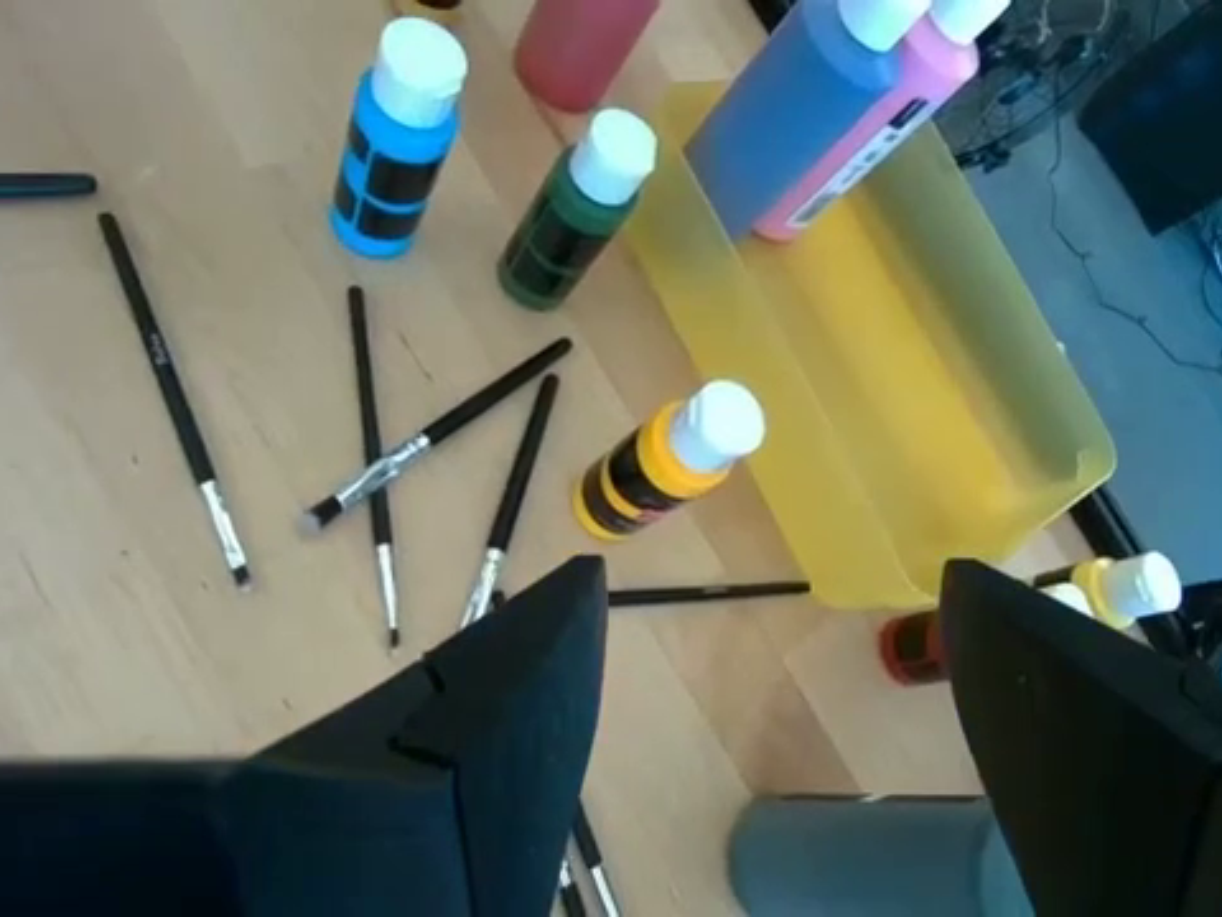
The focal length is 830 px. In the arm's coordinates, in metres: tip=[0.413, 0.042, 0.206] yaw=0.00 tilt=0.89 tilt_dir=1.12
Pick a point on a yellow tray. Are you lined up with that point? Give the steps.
Yellow tray: at (940, 444)
Spot straight below the gripper: (438, 728)
Gap right in the image ≈ 0.260 m
Gap up in the image ≈ 0.167 m
Image right, in the arm's axes = (cos(yaw), sin(yaw)) = (cos(0.00), sin(0.00)) = (1.000, 0.000)
Image up, in the arm's axes = (-sin(yaw), cos(yaw)) = (0.000, 1.000)
Move = gap right * image right + gap up * image up = 0.260 * (1.000, 0.000) + 0.167 * (0.000, 1.000) = (0.260, 0.167) m
Goal = tip + move = (0.413, 0.042) + (0.260, 0.167) = (0.673, 0.209) m
Length of the move = sqrt(0.260^2 + 0.167^2) = 0.309 m
Lined up (within 0.02 m)? 0.309 >= 0.02, so no
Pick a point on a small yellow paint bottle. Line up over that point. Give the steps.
Small yellow paint bottle: at (668, 462)
Spot straight below the gripper: (438, 728)
Gap right in the image ≈ 0.052 m
Gap up in the image ≈ 0.085 m
Image right, in the arm's axes = (cos(yaw), sin(yaw)) = (cos(0.00), sin(0.00)) = (1.000, 0.000)
Image up, in the arm's axes = (-sin(yaw), cos(yaw)) = (0.000, 1.000)
Move = gap right * image right + gap up * image up = 0.052 * (1.000, 0.000) + 0.085 * (0.000, 1.000) = (0.052, 0.085) m
Goal = tip + move = (0.413, 0.042) + (0.052, 0.085) = (0.465, 0.127) m
Length of the move = sqrt(0.052^2 + 0.085^2) = 0.100 m
Lined up before the move (within 0.02 m)? 0.100 >= 0.02, so no
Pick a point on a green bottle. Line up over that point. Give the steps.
Green bottle: at (584, 205)
Spot straight below the gripper: (438, 728)
Gap right in the image ≈ 0.014 m
Gap up in the image ≈ 0.179 m
Image right, in the arm's axes = (cos(yaw), sin(yaw)) = (cos(0.00), sin(0.00)) = (1.000, 0.000)
Image up, in the arm's axes = (-sin(yaw), cos(yaw)) = (0.000, 1.000)
Move = gap right * image right + gap up * image up = 0.014 * (1.000, 0.000) + 0.179 * (0.000, 1.000) = (0.014, 0.179) m
Goal = tip + move = (0.413, 0.042) + (0.014, 0.179) = (0.427, 0.221) m
Length of the move = sqrt(0.014^2 + 0.179^2) = 0.180 m
Lined up before the move (within 0.02 m)? 0.180 >= 0.02, so no
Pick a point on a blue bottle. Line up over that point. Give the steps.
Blue bottle: at (400, 128)
Spot straight below the gripper: (438, 728)
Gap right in the image ≈ -0.053 m
Gap up in the image ≈ 0.182 m
Image right, in the arm's axes = (cos(yaw), sin(yaw)) = (cos(0.00), sin(0.00)) = (1.000, 0.000)
Image up, in the arm's axes = (-sin(yaw), cos(yaw)) = (0.000, 1.000)
Move = gap right * image right + gap up * image up = -0.053 * (1.000, 0.000) + 0.182 * (0.000, 1.000) = (-0.053, 0.182) m
Goal = tip + move = (0.413, 0.042) + (-0.053, 0.182) = (0.360, 0.224) m
Length of the move = sqrt((-0.053)^2 + 0.182^2) = 0.190 m
Lined up before the move (within 0.02 m)? 0.190 >= 0.02, so no
